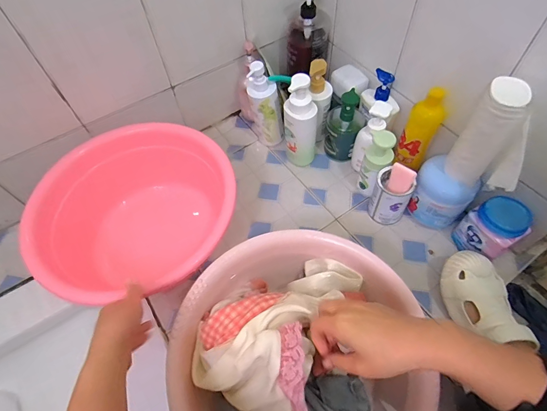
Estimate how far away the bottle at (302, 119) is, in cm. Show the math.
Edges: (300, 72), (300, 166)
Actual size ≈ 19.5 cm
Size in the image = 166 − 72 = 94 px
Focal length ≈ 330 px
Distance = focal length × actual size / size in the image = 330 × 19.5 / 94 = 68.5 cm
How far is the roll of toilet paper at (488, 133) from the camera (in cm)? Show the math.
Edges: (513, 76), (491, 189)
Actual size ≈ 17.9 cm
Size in the image = √((513 − 491)² + (189 − 76)²) = 115 px
Distance = focal length × actual size / size in the image = 330 × 17.9 / 115 = 51.4 cm
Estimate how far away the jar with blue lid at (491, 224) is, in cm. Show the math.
Edges: (459, 250), (523, 203)
Actual size ≈ 14.5 cm
Size in the image = √((523 − 459)² + (250 − 203)²) = 79 px
Distance = focal length × actual size / size in the image = 330 × 14.5 / 79 = 60.6 cm
